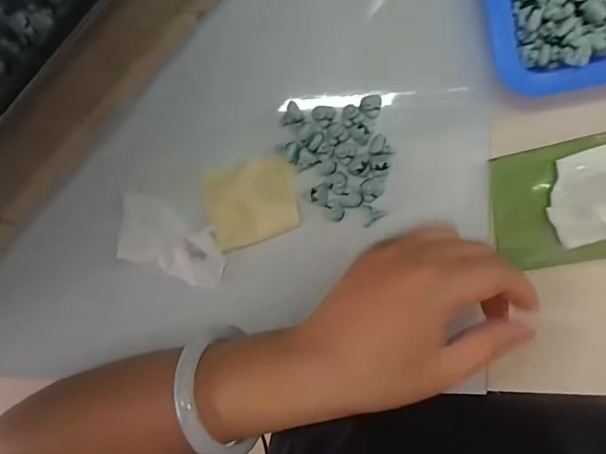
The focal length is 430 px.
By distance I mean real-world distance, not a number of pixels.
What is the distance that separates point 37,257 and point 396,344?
21.7cm

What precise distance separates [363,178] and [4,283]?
226 mm

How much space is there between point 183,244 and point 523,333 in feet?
0.605

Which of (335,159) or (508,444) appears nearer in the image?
(335,159)

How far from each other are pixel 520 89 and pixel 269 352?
17.8cm

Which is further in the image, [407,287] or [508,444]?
[508,444]

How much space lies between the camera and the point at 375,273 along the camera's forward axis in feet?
0.628

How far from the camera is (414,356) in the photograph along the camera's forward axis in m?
0.181

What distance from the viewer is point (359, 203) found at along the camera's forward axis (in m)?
0.243

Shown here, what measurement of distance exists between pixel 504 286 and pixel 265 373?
11.6 centimetres

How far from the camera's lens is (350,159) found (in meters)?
0.243

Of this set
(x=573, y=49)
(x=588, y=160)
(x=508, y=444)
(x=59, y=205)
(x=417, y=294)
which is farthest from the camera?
(x=508, y=444)

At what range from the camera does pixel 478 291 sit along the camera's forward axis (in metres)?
0.182

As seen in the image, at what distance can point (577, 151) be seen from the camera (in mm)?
226

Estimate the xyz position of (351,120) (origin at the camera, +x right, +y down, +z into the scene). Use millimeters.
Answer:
(26, -59, 239)

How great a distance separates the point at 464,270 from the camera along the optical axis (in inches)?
7.09

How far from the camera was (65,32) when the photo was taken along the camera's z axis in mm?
216

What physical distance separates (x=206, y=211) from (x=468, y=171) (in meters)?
0.151

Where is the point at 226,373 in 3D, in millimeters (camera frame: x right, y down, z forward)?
(-37, 71, 212)

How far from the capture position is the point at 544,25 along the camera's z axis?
213 mm

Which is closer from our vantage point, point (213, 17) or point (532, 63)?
point (532, 63)

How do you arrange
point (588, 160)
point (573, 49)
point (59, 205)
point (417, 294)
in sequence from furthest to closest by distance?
point (59, 205), point (588, 160), point (573, 49), point (417, 294)

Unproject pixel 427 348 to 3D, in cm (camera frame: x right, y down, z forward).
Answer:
(5.2, 5.1, 18.2)
